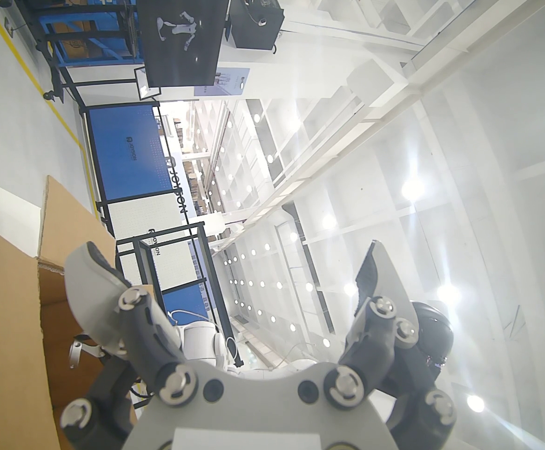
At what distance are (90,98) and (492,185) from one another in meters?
5.222

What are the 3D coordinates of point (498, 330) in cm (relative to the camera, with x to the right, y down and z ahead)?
(269.8, 124.5, 250.1)

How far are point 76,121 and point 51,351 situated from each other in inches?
142.70

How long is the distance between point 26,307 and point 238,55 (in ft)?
12.541

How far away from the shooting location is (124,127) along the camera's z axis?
3.187 metres

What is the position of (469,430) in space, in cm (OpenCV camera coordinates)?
(279.3, 287.3, 277.6)

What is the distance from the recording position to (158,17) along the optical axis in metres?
1.849

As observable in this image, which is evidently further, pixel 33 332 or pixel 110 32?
pixel 110 32

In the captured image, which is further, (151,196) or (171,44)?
(151,196)

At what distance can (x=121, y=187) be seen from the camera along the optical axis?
305.1 centimetres

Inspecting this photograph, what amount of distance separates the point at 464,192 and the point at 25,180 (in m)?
4.330

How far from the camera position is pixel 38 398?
0.516 feet

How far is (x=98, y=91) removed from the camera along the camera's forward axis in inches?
115.21

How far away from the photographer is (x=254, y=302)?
6489 millimetres

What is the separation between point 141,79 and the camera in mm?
2610

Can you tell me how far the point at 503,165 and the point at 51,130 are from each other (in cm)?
466.1

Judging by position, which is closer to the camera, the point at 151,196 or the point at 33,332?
the point at 33,332

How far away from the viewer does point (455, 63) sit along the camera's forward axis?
2.536m

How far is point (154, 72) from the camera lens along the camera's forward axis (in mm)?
2336

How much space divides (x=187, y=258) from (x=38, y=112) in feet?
7.271

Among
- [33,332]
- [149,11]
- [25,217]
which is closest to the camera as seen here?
[33,332]

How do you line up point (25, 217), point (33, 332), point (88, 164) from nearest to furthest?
point (33, 332), point (25, 217), point (88, 164)

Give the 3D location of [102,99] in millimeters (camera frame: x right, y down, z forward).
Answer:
(-2474, -1832, 3071)
